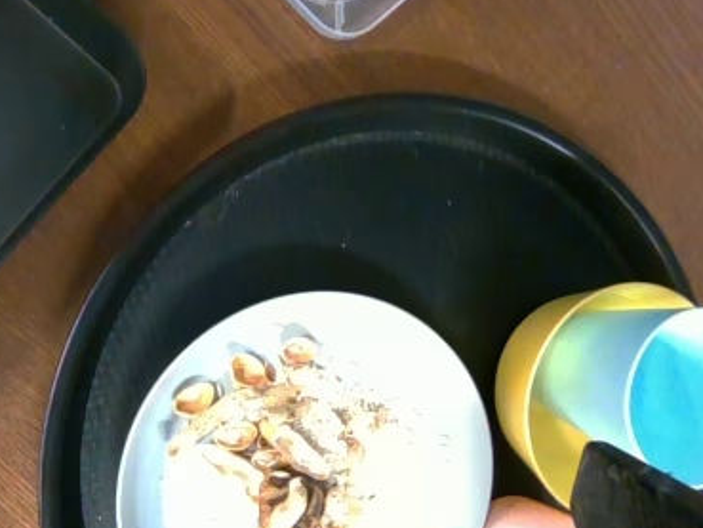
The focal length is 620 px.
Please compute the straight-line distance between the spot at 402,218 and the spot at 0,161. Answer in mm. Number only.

195

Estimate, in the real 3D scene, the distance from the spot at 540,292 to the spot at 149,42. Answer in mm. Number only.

244

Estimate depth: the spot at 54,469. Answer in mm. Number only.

262

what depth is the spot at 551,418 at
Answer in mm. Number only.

315

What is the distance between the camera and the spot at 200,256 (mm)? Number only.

290

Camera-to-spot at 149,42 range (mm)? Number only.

280

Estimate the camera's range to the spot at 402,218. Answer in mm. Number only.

326

